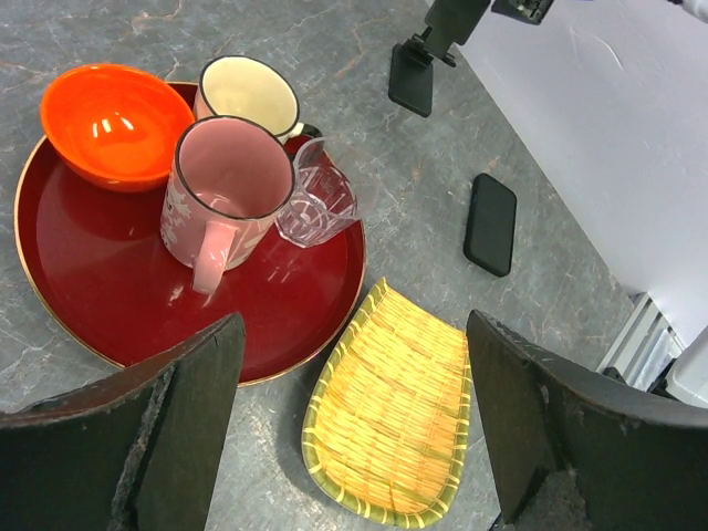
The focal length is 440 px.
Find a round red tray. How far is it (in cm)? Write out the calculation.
Pixel: (102, 271)
Edge pixels: (16, 234), (343, 323)
Size in the image = √((343 − 16)² + (323 − 234)²) = 339 px
Physical size ≈ 27.1 cm
Depth = focal length × physical size / size in the image = 440 × 27.1 / 339 = 35.2 cm
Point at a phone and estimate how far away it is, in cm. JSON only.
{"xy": [488, 248], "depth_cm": 58.2}
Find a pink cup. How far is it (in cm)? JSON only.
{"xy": [232, 176], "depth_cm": 37.6}
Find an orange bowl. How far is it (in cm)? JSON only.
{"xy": [114, 121], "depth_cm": 36.8}
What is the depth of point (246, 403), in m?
0.376
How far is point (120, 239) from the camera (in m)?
0.369
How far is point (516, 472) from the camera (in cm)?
10.3
